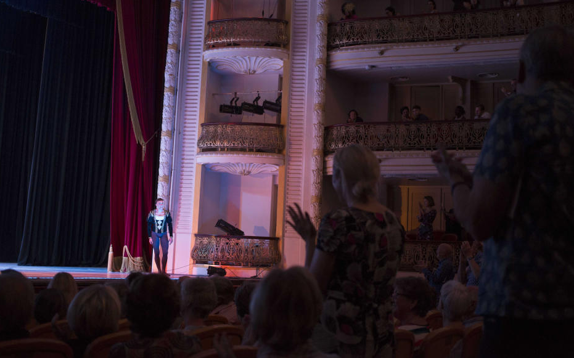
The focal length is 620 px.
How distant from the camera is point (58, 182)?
51.0 feet

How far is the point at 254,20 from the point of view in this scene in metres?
14.1

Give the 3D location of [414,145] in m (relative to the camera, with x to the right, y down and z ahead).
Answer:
(2.73, -0.73, 13.28)

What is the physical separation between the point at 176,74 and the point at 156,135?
1495 mm

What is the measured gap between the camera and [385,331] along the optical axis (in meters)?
2.22

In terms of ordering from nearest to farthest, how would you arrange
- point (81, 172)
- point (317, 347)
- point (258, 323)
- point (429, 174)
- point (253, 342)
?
point (258, 323), point (317, 347), point (253, 342), point (429, 174), point (81, 172)

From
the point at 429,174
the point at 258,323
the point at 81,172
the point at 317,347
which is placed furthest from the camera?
the point at 81,172

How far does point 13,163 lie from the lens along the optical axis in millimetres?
15793

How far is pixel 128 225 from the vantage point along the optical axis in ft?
45.2

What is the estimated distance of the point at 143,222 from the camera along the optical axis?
46.2 feet

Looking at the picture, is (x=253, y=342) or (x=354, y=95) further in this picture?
(x=354, y=95)

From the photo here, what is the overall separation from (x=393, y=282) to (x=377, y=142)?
11.4 metres

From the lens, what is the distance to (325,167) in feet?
46.0

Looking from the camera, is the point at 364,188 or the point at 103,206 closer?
the point at 364,188

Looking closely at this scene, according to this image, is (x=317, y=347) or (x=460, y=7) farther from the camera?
(x=460, y=7)

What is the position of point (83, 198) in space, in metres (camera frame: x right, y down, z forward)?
(-5.17, 0.49, 15.70)

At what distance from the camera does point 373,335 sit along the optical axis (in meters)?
2.17

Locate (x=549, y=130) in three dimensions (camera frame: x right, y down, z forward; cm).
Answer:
(66, -12, 155)

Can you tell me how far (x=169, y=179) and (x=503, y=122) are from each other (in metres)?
13.0

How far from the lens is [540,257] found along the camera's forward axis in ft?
5.00

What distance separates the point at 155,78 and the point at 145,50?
2.27 feet

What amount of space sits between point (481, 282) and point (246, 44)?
13040 millimetres

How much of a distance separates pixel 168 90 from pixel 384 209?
12.6 meters
